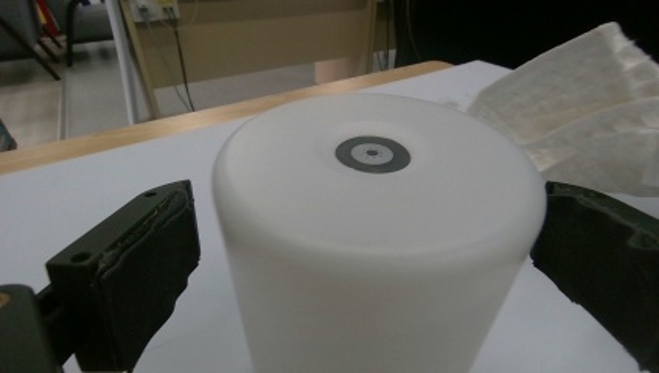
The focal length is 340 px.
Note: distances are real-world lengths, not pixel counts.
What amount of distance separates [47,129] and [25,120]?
0.23 metres

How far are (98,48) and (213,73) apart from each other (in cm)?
239.8

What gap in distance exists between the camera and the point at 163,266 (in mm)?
73

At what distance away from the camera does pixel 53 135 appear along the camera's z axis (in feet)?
5.76

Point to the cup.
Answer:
[373, 257]

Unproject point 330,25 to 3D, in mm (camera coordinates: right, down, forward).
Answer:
(3, -846, 1765)

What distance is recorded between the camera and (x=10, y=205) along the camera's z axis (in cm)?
25.8

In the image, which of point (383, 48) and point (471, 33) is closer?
point (471, 33)

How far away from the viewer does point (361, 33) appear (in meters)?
1.89

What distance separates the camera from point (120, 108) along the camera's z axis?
2.04m

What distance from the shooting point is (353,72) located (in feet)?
6.95

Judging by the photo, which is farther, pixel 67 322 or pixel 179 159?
pixel 179 159

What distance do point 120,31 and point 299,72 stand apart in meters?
1.15

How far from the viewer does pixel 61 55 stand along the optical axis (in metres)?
2.96

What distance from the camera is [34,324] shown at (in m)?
0.05

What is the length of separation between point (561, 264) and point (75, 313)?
0.331 ft

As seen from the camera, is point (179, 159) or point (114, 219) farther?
point (179, 159)

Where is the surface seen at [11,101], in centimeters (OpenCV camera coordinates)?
(-200.9, -53.8, 211.8)
